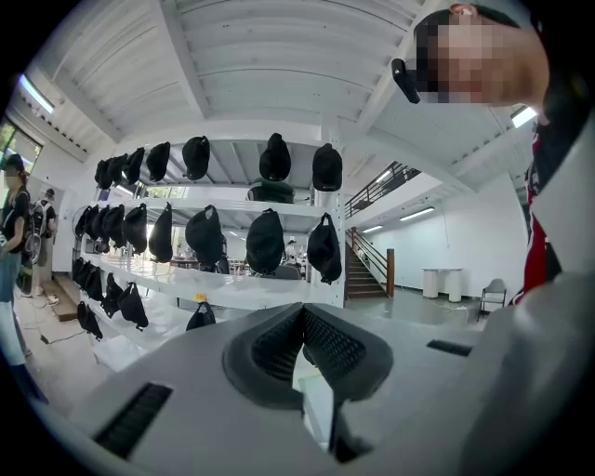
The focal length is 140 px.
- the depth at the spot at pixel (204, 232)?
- 0.48 m
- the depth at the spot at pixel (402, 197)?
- 2.93 m
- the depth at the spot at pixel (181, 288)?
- 0.49 m
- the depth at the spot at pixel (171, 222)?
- 0.52 m
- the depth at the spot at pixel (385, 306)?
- 2.32 m
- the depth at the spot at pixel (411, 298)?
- 2.58 m
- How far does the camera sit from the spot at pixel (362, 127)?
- 1.32 m
